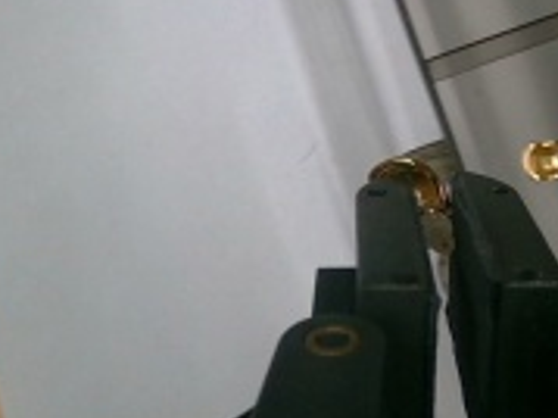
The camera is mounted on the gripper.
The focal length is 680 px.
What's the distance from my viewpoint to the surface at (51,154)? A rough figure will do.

22 cm.

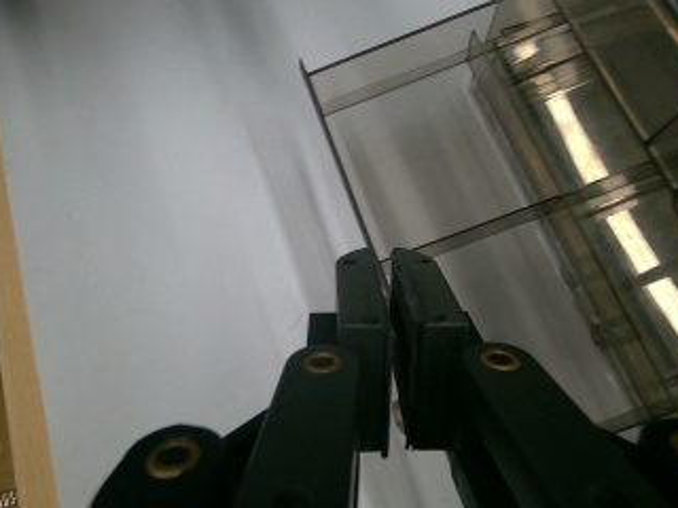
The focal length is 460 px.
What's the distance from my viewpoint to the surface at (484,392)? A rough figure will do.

6 cm.

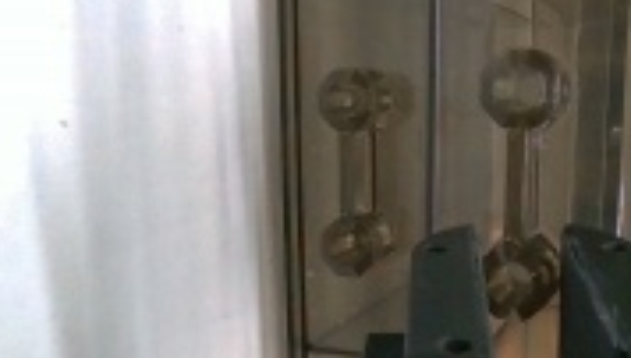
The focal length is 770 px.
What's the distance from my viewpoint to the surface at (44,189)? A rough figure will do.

10 cm.

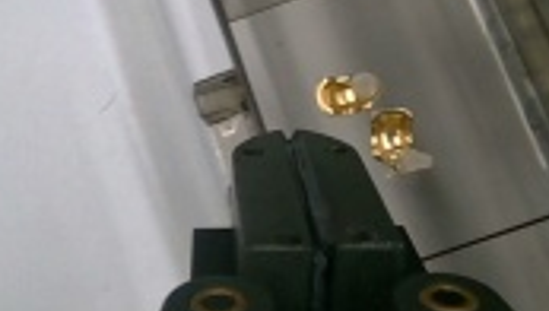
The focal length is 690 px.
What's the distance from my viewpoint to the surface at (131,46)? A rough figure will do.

20 cm.

